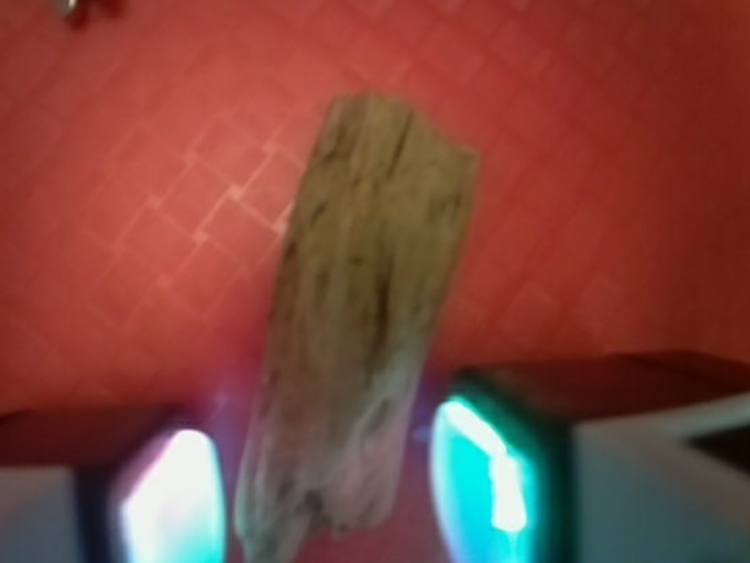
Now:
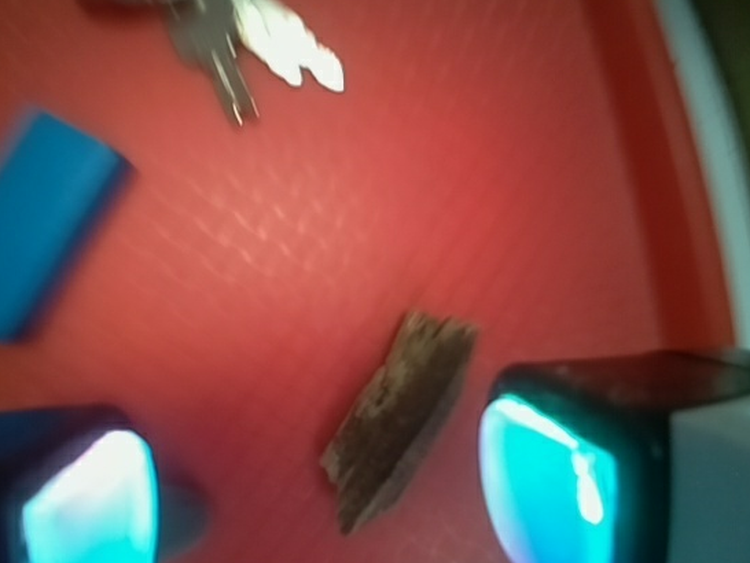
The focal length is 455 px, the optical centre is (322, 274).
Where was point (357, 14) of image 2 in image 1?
out of view
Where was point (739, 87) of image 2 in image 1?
out of view
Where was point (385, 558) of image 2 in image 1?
out of view
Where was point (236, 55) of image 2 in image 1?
out of view
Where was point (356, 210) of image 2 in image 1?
hidden
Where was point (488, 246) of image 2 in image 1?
[584, 286]
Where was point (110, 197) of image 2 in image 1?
out of view
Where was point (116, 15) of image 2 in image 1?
out of view
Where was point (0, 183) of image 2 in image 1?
out of view
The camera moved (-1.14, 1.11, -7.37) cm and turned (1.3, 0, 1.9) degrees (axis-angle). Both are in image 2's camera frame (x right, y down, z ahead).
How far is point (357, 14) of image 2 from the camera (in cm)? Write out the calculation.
Same point in image 1: out of view, so can't triangulate
Estimated depth ≈ 14.5 cm
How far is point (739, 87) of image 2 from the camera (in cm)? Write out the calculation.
Same point in image 1: out of view, so can't triangulate
Estimated depth ≈ 15.7 cm
